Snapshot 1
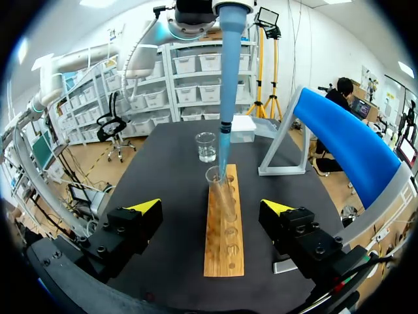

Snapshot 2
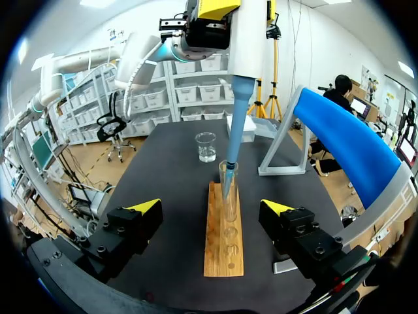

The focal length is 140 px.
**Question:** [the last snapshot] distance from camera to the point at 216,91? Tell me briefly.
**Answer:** Roughly 65.5 inches.

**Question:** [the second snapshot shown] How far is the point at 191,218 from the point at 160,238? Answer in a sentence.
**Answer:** I'd say 3.7 inches.

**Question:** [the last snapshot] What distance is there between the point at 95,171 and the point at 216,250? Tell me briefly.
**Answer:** 89.6 inches

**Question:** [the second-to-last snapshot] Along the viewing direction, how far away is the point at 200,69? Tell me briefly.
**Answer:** About 62.8 inches.

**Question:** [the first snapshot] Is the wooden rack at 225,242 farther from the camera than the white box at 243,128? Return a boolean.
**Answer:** False

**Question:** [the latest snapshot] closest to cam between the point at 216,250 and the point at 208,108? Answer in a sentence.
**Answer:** That would be the point at 216,250.

